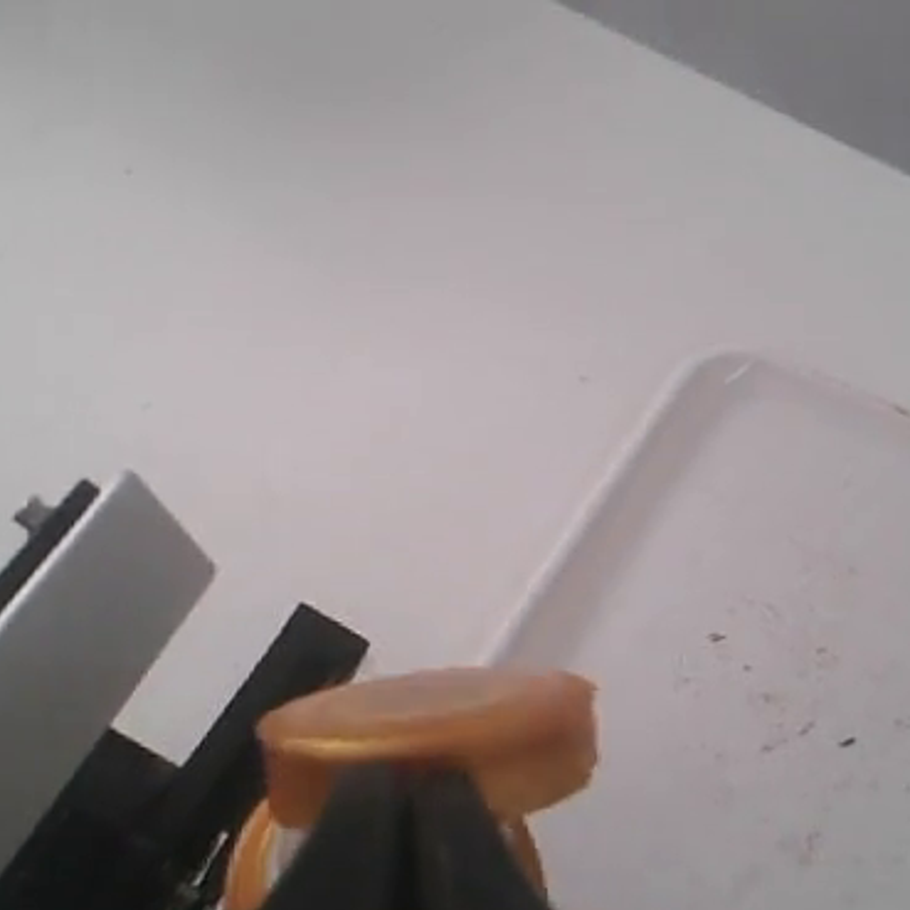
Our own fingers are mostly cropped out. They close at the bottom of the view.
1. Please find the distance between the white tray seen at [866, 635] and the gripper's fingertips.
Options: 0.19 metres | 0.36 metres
0.36 metres
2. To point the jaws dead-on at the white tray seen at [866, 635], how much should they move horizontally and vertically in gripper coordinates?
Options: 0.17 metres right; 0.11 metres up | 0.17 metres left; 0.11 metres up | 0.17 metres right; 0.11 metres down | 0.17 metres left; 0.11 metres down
0.17 metres right; 0.11 metres down
